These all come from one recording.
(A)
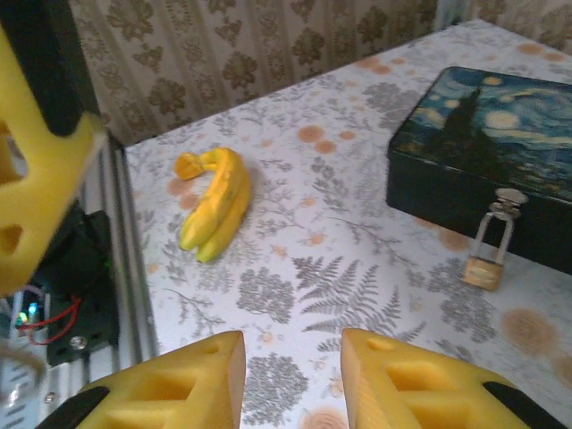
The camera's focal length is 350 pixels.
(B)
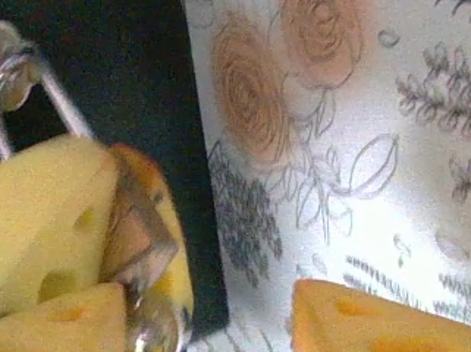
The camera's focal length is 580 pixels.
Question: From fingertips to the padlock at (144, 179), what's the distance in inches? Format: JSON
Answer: {"answer_in": 1.3}

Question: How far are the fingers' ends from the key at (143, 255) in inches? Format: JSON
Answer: {"answer_in": 0.9}

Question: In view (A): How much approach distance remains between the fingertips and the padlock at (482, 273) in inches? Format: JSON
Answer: {"answer_in": 7.7}

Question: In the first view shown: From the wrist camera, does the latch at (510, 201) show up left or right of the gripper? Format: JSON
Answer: {"answer": "right"}

